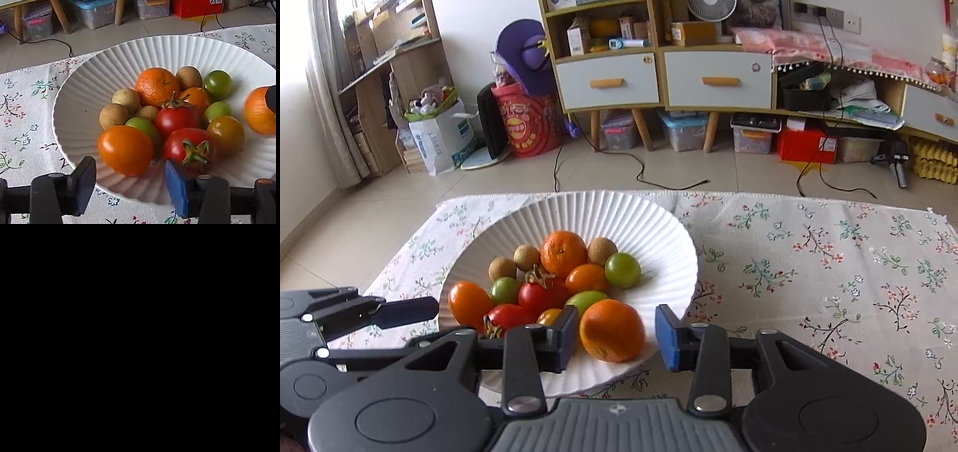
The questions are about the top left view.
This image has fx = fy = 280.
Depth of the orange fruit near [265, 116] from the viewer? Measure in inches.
~7.2in
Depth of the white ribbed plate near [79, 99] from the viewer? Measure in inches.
~9.7in
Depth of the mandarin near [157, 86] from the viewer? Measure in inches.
~9.5in
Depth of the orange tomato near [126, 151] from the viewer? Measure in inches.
~6.8in
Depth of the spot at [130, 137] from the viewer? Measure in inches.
~7.0in
